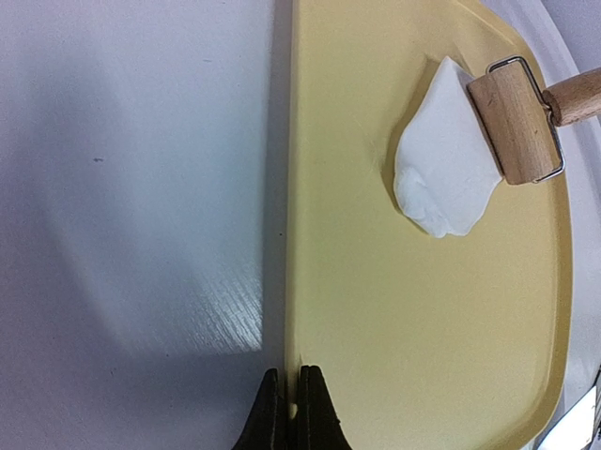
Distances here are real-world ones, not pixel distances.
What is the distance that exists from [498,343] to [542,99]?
0.128 m

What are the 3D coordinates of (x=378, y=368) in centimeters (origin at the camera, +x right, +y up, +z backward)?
(3.2, -5.5, -10.6)

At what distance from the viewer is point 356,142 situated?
0.373ft

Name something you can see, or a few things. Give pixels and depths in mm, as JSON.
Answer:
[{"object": "dough", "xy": [441, 169], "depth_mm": 126}]

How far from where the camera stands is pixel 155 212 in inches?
3.58

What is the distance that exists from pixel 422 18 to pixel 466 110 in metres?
0.059

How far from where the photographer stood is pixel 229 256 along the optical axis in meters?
0.098

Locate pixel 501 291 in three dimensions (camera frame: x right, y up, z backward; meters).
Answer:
(0.108, -0.037, -0.138)

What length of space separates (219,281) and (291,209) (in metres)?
0.033

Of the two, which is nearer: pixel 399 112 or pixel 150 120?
pixel 150 120

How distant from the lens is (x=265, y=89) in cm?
10.9

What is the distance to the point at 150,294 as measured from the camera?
8.8cm

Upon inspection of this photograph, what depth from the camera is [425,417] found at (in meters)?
0.113

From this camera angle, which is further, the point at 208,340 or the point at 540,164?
the point at 540,164

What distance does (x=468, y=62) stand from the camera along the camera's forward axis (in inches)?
6.04

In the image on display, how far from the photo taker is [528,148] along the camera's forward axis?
12.9cm

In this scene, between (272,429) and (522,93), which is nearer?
(272,429)
